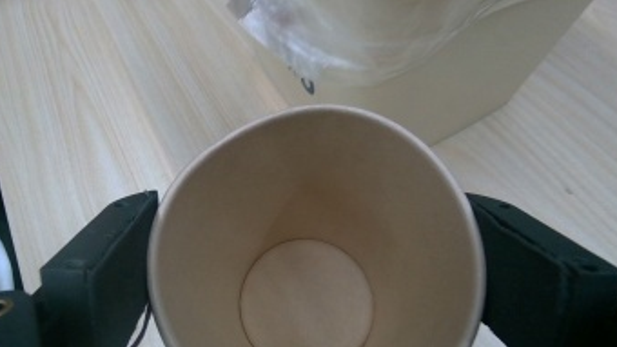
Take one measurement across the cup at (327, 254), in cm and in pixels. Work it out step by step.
Real size ~ 6.8 cm
Endpoints: (151, 254), (481, 254)
Size in the image = 481 - 151 = 330 px
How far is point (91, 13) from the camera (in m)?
0.326
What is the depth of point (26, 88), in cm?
29.1
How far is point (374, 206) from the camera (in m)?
0.112
